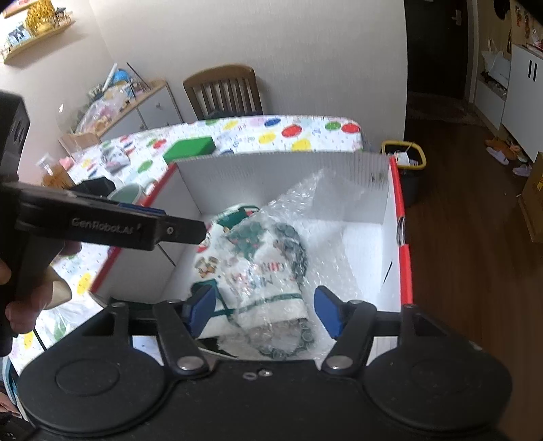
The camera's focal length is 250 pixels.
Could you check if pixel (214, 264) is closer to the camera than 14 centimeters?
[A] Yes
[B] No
[B]
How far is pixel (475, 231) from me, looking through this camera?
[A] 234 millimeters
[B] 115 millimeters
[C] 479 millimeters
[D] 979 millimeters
[D]
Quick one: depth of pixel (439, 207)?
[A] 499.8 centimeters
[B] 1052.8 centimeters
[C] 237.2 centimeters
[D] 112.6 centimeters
[D]
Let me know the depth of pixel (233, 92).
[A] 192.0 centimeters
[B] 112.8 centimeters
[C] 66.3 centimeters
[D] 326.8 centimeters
[B]
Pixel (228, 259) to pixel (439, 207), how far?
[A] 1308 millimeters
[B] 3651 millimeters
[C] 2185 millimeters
[A]
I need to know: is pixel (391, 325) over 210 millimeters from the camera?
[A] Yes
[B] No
[B]
